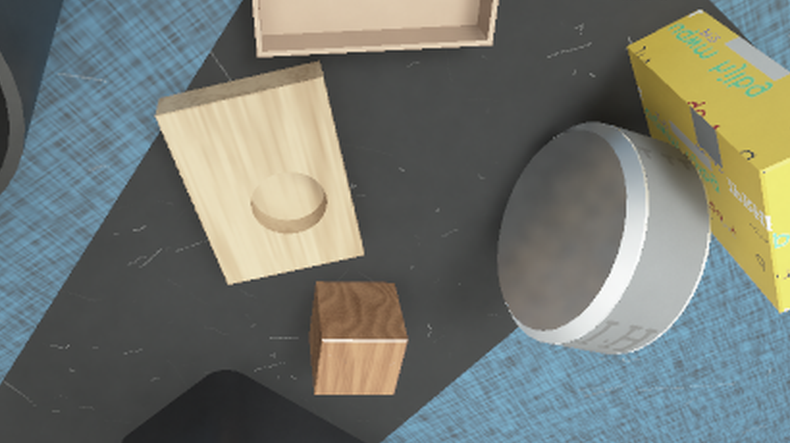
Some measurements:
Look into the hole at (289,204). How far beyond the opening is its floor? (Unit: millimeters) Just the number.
9

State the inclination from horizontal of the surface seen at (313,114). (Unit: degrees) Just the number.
0

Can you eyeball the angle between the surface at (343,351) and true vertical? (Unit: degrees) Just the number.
89

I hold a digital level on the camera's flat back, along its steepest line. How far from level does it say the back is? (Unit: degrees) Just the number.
39

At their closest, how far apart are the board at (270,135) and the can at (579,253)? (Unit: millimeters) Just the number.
57

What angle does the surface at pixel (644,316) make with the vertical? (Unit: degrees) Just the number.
89

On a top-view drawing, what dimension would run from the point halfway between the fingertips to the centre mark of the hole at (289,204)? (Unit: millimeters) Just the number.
29

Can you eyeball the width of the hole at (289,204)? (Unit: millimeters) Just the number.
31

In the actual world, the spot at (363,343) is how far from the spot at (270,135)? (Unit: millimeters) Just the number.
100

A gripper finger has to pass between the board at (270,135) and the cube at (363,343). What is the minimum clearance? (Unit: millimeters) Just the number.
21

